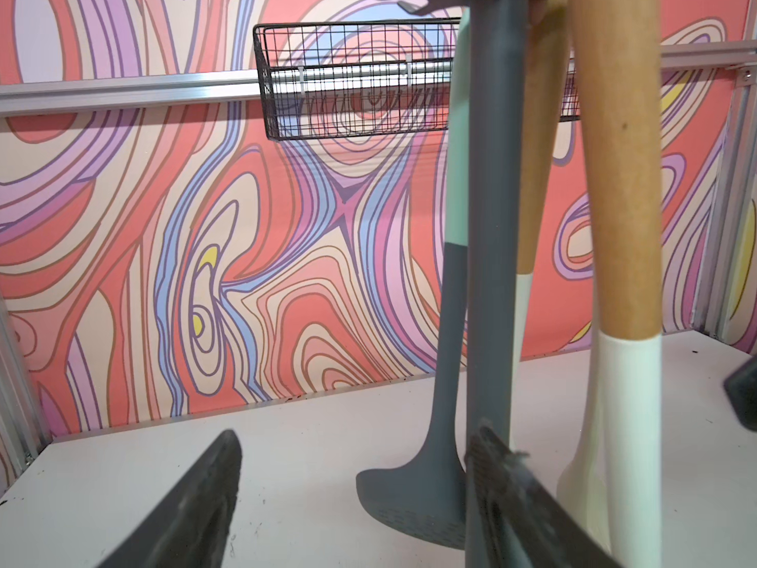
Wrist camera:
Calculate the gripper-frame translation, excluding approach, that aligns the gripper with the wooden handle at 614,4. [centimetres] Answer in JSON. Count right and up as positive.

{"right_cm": 6.3, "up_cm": 10.1}

